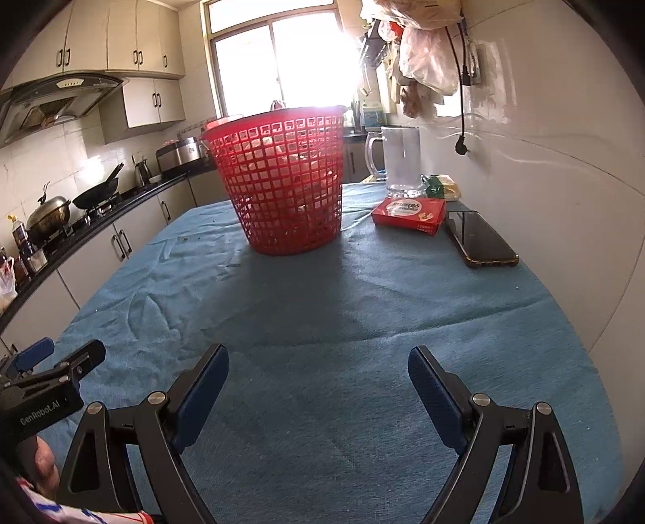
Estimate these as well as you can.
Input: Tell me which of the spot at pixel (349,118) and the spot at pixel (439,127) is more distant from the lens.
Output: The spot at pixel (349,118)
Input: Not the pixel distance, the real one: how far is the spot at pixel (269,238) from the spot at pixel (196,212)? [mm]
Output: Around 428 millimetres
Input: How far is the spot at pixel (349,118) away from the spot at pixel (439,127)? [mm]
Output: Around 1178 millimetres
Input: Can you tell me which is farther away, the spot at pixel (252,134) or the spot at pixel (196,212)?
Output: The spot at pixel (196,212)
